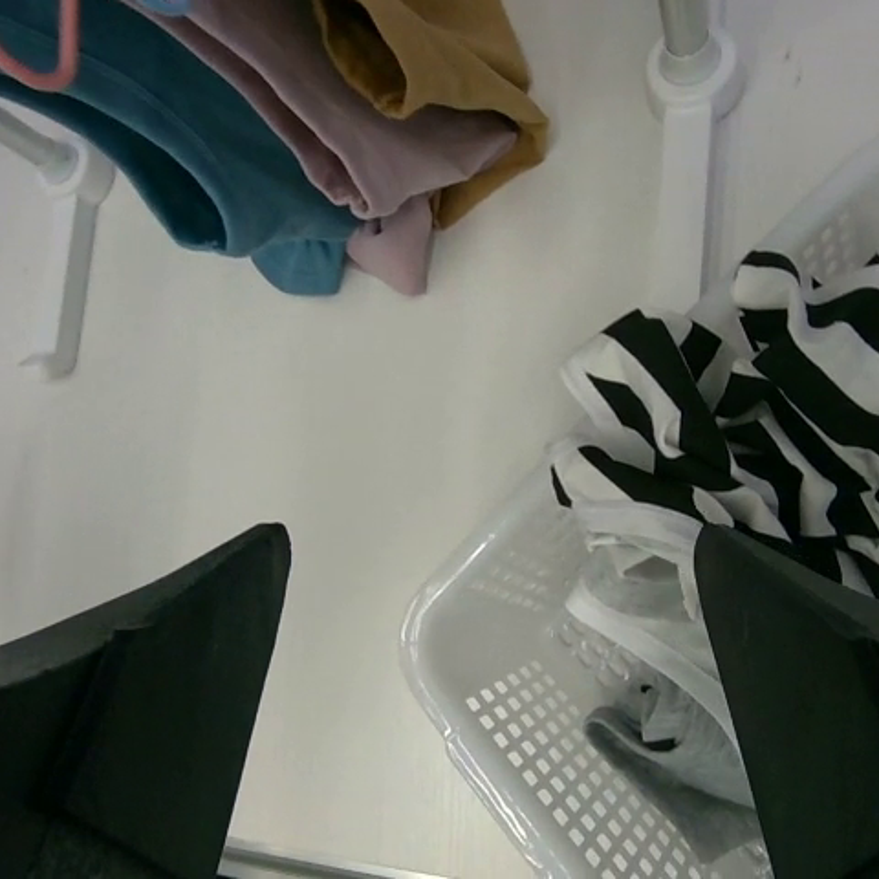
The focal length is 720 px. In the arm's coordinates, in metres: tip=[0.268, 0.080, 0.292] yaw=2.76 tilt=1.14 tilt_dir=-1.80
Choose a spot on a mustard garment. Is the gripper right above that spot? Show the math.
Mustard garment: pixel (407, 54)
Where the gripper would land: (634, 585)
Offset right in the image ≈ -0.064 m
Offset up in the image ≈ 0.213 m
Image right, in the arm's axes = (cos(yaw), sin(yaw)) = (cos(2.76), sin(2.76)) = (-0.928, 0.372)
Image up, in the arm's axes = (-sin(yaw), cos(yaw)) = (-0.372, -0.928)
Move = offset right * image right + offset up * image up = -0.064 * (-0.928, 0.372) + 0.213 * (-0.372, -0.928) = (-0.020, -0.221) m
New position = tip + move = (0.268, 0.080) + (-0.020, -0.221) = (0.248, -0.141) m
Length of the move = sqrt((-0.020)^2 + (-0.221)^2) = 0.222 m
Lined up (within 0.02 m)? 0.222 >= 0.02, so no
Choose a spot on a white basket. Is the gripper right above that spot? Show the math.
White basket: pixel (500, 669)
Where the gripper would land: (634, 585)
Offset right in the image ≈ -0.075 m
Offset up in the image ≈ -0.039 m
Image right, in the arm's axes = (cos(yaw), sin(yaw)) = (cos(2.76), sin(2.76)) = (-0.928, 0.372)
Image up, in the arm's axes = (-sin(yaw), cos(yaw)) = (-0.372, -0.928)
Move = offset right * image right + offset up * image up = -0.075 * (-0.928, 0.372) + (-0.039) * (-0.372, -0.928) = (0.084, 0.008) m
New position = tip + move = (0.268, 0.080) + (0.084, 0.008) = (0.352, 0.088) m
Length of the move = sqrt(0.084^2 + 0.008^2) = 0.084 m
Lined up (within 0.02 m)? 0.084 >= 0.02, so no
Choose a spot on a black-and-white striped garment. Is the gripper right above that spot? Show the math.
Black-and-white striped garment: pixel (870, 420)
Where the gripper would land: (634, 585)
Offset right in the image ≈ 0.099 m
Offset up in the image ≈ 0.055 m
Image right, in the arm's axes = (cos(yaw), sin(yaw)) = (cos(2.76), sin(2.76)) = (-0.928, 0.372)
Image up, in the arm's axes = (-sin(yaw), cos(yaw)) = (-0.372, -0.928)
Move = offset right * image right + offset up * image up = 0.099 * (-0.928, 0.372) + 0.055 * (-0.372, -0.928) = (-0.112, -0.014) m
New position = tip + move = (0.268, 0.080) + (-0.112, -0.014) = (0.156, 0.066) m
Length of the move = sqrt((-0.112)^2 + (-0.014)^2) = 0.113 m
Lined up (within 0.02 m)? 0.113 >= 0.02, so no
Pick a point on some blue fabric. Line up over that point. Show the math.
Blue fabric: pixel (224, 184)
Where the gripper would land: (634, 585)
Offset right in the image ≈ -0.170 m
Offset up in the image ≈ 0.189 m
Image right, in the arm's axes = (cos(yaw), sin(yaw)) = (cos(2.76), sin(2.76)) = (-0.928, 0.372)
Image up, in the arm's axes = (-sin(yaw), cos(yaw)) = (-0.372, -0.928)
Move = offset right * image right + offset up * image up = -0.170 * (-0.928, 0.372) + 0.189 * (-0.372, -0.928) = (0.087, -0.239) m
New position = tip + move = (0.268, 0.080) + (0.087, -0.239) = (0.355, -0.159) m
Length of the move = sqrt(0.087^2 + (-0.239)^2) = 0.254 m
Lined up before moving (within 0.02 m)? 0.254 >= 0.02, so no
